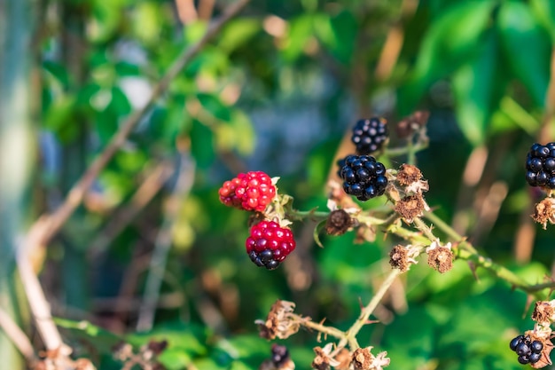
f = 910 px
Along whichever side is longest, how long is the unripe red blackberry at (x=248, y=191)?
1.9cm.
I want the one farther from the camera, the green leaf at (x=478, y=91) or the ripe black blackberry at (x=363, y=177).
The green leaf.
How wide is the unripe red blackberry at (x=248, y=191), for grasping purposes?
1.3cm.
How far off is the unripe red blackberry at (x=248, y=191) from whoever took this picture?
30.6cm.
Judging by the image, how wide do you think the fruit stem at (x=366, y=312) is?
0.3cm.
